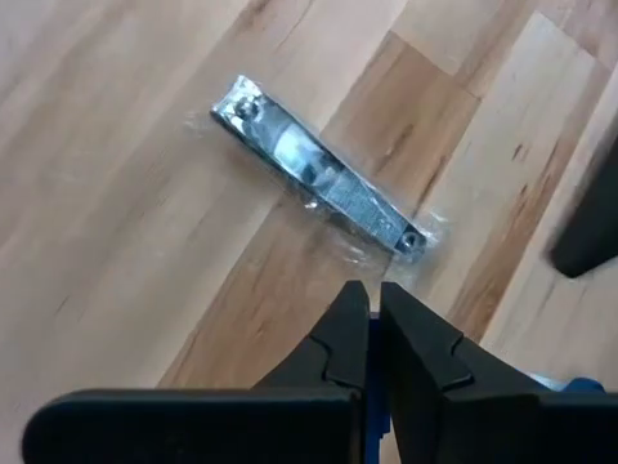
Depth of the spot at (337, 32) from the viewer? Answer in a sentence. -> The spot at (337, 32) lies at roughly 14.5 centimetres from the camera.
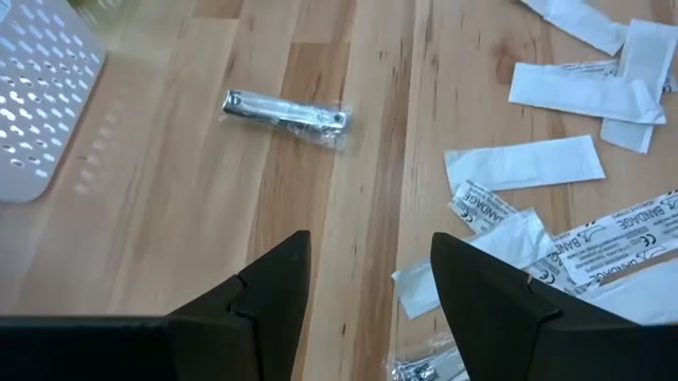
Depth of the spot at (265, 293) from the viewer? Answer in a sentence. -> The spot at (265, 293) lies at roughly 6.7 centimetres from the camera.
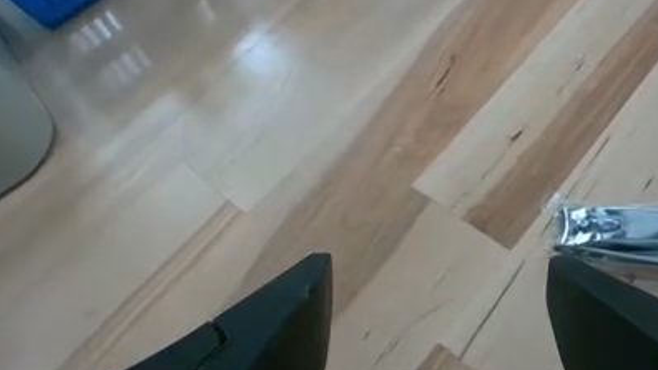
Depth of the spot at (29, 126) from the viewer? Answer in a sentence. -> The spot at (29, 126) lies at roughly 24.4 centimetres from the camera.
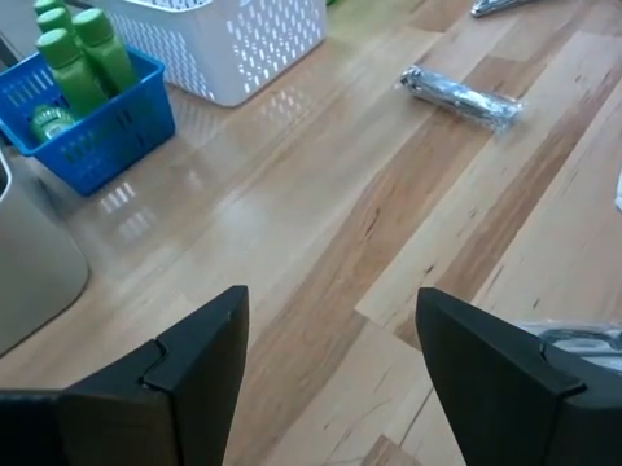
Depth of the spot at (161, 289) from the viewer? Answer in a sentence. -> The spot at (161, 289) lies at roughly 24.1 centimetres from the camera.
